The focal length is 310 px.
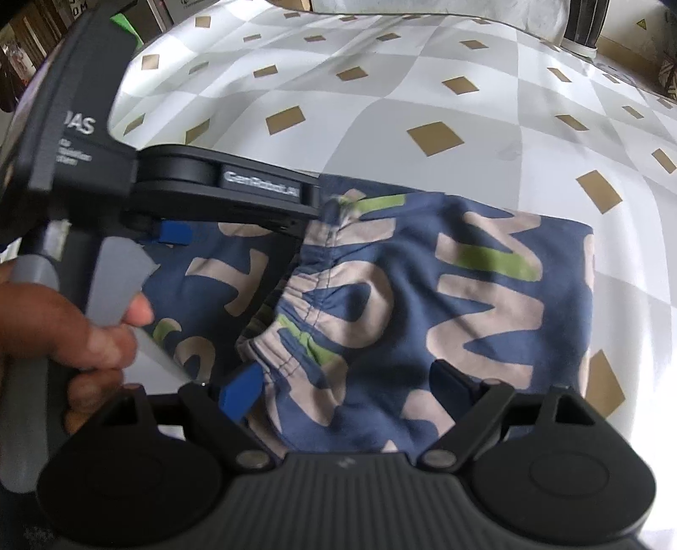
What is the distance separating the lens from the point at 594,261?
0.193 metres

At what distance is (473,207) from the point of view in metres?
0.202

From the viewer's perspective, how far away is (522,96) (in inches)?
13.48

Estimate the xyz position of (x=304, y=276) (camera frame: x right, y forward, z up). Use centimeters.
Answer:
(-2.4, 18.8, 0.9)

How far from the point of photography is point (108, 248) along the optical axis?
0.361 ft

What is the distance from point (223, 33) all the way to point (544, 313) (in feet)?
2.948

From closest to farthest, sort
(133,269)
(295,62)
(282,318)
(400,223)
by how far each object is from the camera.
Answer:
(133,269) < (282,318) < (400,223) < (295,62)

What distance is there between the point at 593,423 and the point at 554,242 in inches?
6.25

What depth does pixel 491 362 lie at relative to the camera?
161 millimetres

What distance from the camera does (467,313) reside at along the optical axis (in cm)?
17.2

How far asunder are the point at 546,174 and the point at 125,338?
0.334 meters

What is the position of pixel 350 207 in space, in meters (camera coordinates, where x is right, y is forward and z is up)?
(0.004, 0.202, 0.056)

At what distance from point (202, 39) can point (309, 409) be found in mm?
857

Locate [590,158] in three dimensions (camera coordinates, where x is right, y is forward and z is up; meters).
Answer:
(0.264, 0.238, 0.143)

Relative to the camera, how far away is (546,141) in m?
0.258

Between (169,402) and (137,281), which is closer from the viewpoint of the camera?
(169,402)

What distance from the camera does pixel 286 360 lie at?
16.8 centimetres

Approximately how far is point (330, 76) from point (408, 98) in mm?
153

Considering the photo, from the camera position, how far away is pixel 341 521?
40 millimetres

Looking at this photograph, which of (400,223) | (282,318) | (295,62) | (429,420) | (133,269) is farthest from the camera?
(295,62)

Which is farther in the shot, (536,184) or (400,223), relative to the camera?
(536,184)

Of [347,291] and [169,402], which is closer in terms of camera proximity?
[169,402]

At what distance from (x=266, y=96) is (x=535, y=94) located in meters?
0.402
